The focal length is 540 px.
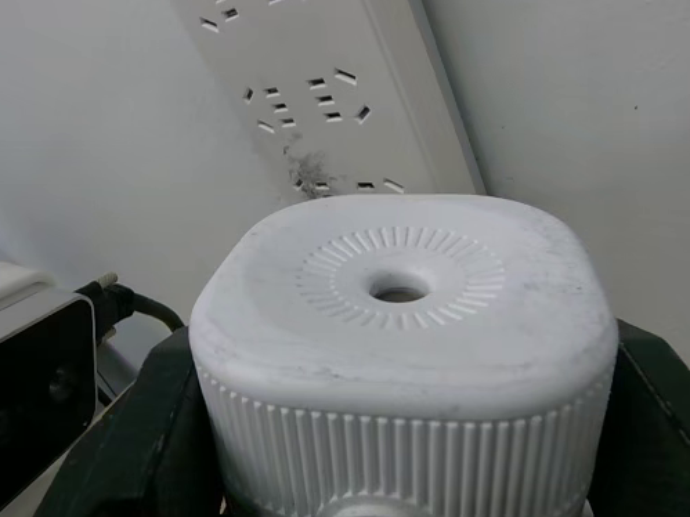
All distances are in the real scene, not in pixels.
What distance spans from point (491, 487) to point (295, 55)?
165mm

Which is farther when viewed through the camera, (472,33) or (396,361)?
(472,33)

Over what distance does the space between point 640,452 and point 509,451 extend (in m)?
0.021

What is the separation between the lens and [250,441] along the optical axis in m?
0.065

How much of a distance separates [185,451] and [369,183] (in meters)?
0.161

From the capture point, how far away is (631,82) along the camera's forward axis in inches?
6.65

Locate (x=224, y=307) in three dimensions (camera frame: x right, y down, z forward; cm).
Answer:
(-1.6, 0.6, 7.0)

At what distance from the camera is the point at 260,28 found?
7.49 inches

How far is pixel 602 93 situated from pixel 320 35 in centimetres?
9.5

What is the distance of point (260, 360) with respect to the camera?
0.062 metres

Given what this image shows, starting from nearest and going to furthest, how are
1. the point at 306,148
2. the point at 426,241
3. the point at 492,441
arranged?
the point at 492,441 < the point at 426,241 < the point at 306,148

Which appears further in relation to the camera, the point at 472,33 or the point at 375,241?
the point at 472,33

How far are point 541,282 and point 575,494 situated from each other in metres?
0.027

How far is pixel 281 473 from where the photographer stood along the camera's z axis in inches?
2.54

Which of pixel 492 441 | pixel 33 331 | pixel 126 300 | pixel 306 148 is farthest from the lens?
pixel 306 148

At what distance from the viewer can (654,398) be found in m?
0.066

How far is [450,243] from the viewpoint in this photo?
0.087 meters

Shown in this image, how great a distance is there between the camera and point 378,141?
0.648 ft

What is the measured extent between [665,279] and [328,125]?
0.466 feet

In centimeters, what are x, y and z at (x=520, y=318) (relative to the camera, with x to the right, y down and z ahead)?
(2.2, 0.8, 6.7)

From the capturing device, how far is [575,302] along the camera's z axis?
0.224 feet

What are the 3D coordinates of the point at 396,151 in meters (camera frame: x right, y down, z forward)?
(0.019, -0.039, 0.197)

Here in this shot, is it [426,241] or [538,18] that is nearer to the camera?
[426,241]
